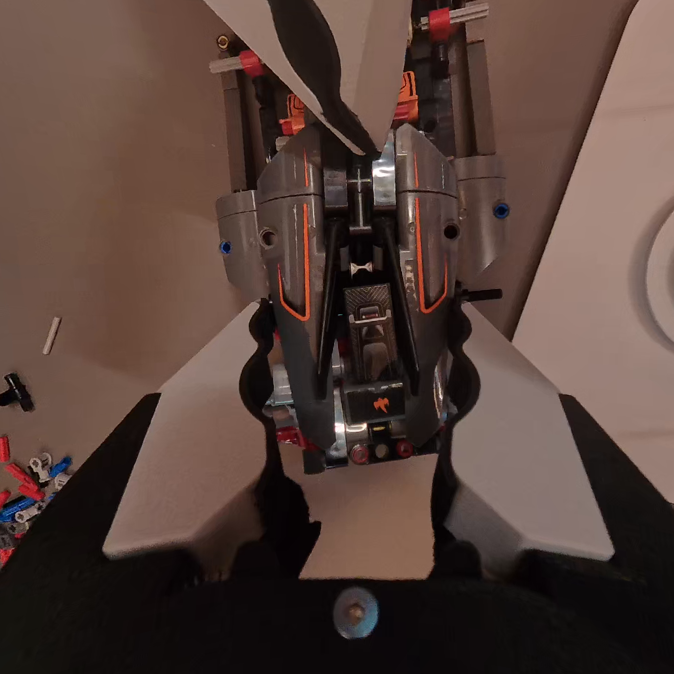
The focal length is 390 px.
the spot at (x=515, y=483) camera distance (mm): 68
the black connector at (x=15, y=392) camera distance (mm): 244
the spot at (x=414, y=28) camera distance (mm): 165
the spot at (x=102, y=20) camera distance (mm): 210
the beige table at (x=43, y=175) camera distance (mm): 229
